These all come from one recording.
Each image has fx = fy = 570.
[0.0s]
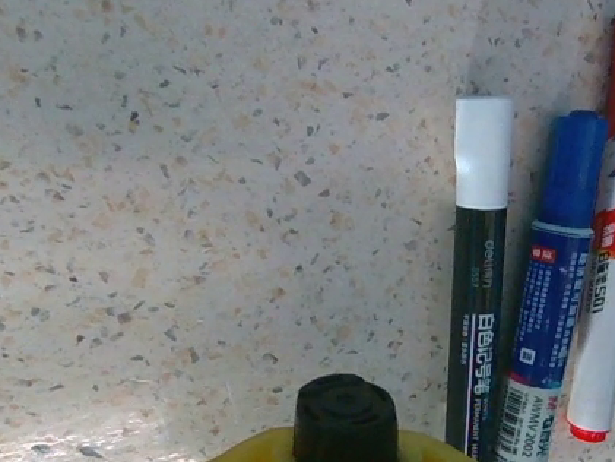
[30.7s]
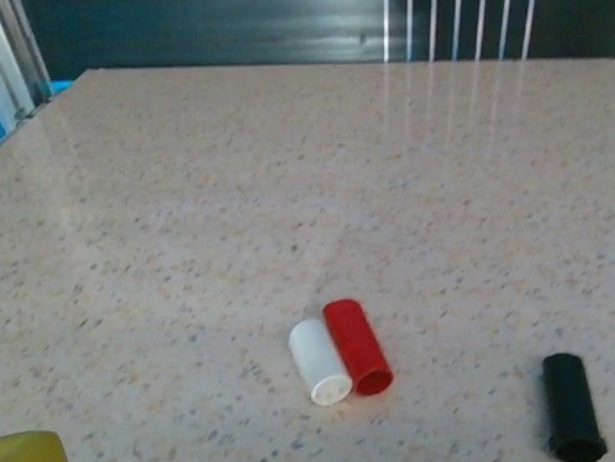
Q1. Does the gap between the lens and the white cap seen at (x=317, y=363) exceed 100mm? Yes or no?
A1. Yes

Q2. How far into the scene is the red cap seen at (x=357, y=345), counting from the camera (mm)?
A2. 208

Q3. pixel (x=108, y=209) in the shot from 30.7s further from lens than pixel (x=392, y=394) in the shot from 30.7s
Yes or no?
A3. Yes

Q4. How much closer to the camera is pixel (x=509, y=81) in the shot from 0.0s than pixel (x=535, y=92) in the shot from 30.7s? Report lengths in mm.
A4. 234

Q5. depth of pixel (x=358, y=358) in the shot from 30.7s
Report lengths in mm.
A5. 204

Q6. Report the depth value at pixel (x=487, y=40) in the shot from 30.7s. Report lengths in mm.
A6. 451

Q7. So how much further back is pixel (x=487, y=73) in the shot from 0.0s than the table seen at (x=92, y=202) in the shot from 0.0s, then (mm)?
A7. 26

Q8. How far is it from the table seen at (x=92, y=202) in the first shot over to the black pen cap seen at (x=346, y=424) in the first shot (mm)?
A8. 90

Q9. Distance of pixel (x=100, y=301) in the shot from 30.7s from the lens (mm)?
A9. 263

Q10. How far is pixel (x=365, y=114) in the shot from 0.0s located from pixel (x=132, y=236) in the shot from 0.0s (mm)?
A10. 69

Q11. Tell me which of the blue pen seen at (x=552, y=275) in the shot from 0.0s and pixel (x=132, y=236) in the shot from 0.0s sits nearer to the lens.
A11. pixel (x=132, y=236) in the shot from 0.0s

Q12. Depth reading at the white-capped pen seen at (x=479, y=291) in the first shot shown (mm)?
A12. 163

